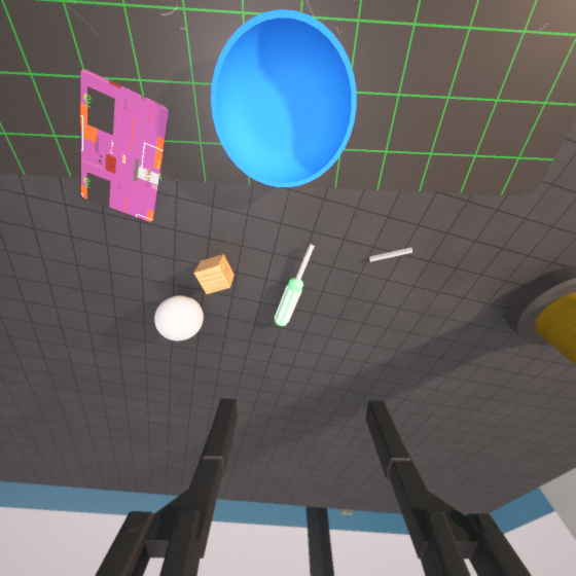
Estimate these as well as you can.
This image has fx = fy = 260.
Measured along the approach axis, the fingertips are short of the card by 12 cm.
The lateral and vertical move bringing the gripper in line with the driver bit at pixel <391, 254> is 9 cm right and 4 cm up.
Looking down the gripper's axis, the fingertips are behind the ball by 11 cm.
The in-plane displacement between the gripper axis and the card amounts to 13 cm left and 13 cm up.
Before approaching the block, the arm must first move 7 cm left and 3 cm up.
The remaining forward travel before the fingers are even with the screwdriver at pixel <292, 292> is 13 cm.
